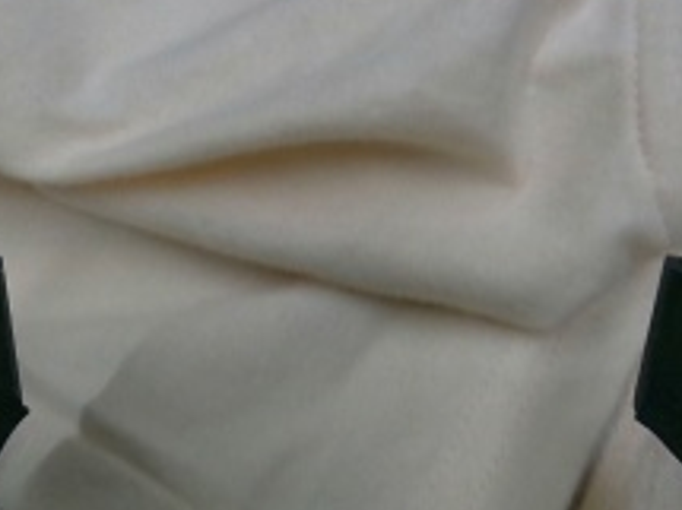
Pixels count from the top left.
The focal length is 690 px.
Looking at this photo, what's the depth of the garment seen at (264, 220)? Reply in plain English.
Roughly 12.0 cm from the viewpoint.
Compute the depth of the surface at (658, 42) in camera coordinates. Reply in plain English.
I'd estimate 12.2 cm.
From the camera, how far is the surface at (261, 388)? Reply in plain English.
That's 11.5 cm.
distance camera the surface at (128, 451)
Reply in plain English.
10.9 cm from the camera.
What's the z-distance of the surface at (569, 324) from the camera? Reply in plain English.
About 12.1 cm.
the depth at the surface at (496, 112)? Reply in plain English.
11.9 cm from the camera.
